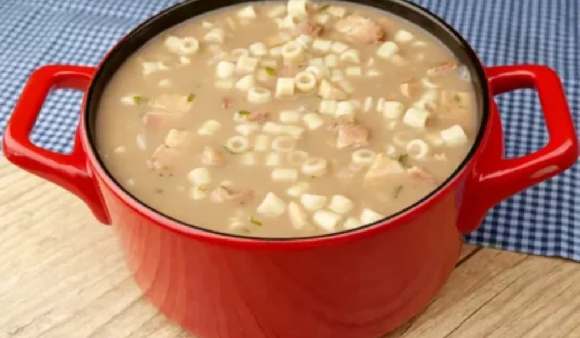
depth from camera for the chunk of meat at (x=361, y=29)
Tell me briefly.
Answer: Looks like 73.8 centimeters.
Give me the range from the camera to the spot at pixel (x=188, y=106). Tell me briefly.
Answer: Close to 69.8 centimeters.
The spot at pixel (x=2, y=217) is less than 35 centimeters from camera, true?
Answer: no
Kindly provide the distance between the spot at pixel (x=2, y=217) and the chunk of meat at (x=361, y=29). Answer in a sentence.
Answer: They're about 24.4 centimeters apart.
Please tell me the depth of the spot at pixel (x=531, y=243) as seen from the camera. Tell me briefly.
Answer: Maybe 72.6 centimeters.
Quick check: how far is the spot at pixel (x=239, y=54) from the spot at pixel (x=531, y=243)? Tell me briefly.
Answer: About 20.3 centimeters apart.
